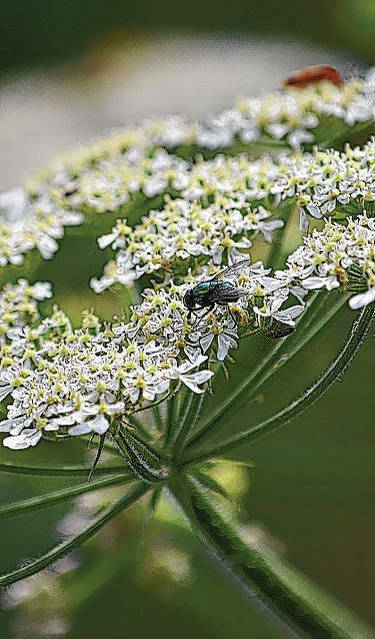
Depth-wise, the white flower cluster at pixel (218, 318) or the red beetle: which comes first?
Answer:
The white flower cluster is nearer the lens.
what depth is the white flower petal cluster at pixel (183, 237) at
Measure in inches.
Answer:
It's roughly 8.2 inches from the lens.
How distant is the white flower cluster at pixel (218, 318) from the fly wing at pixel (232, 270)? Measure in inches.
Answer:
Close to 0.4 inches.
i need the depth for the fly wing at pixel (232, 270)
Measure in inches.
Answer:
Around 7.7 inches.
